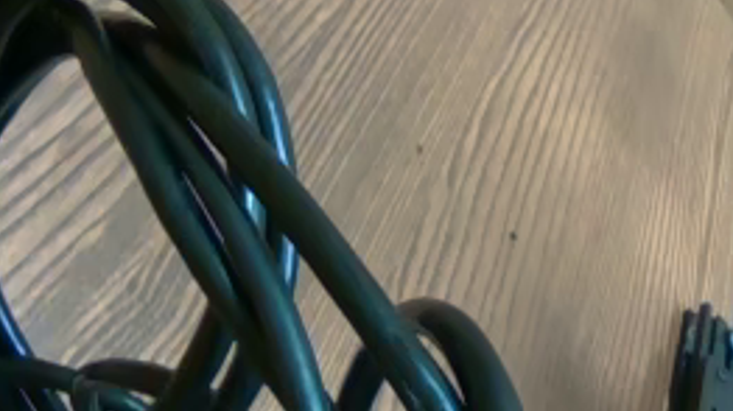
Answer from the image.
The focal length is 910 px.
Question: Looking at this photo, what's the depth of pixel (339, 272) (inches)? Answer in JSON.
Answer: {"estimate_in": 4.0}

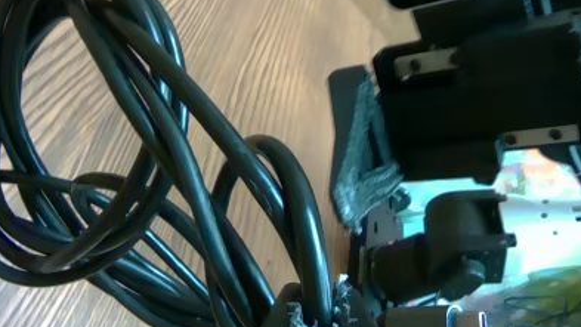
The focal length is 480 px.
Question: Looking at this photo, what's the depth of pixel (252, 70) (inches)? Answer in JSON.
Answer: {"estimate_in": 22.3}

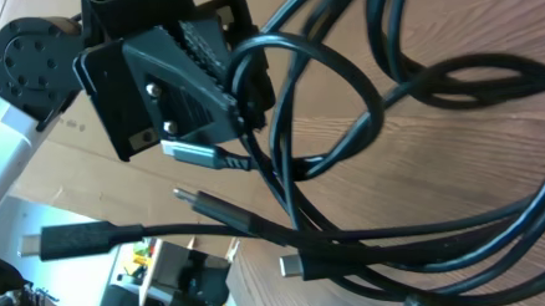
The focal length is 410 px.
Question: Looking at this photo, what's the depth of pixel (192, 281) (inches)? Answer in JSON.
Answer: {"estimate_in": 148.8}

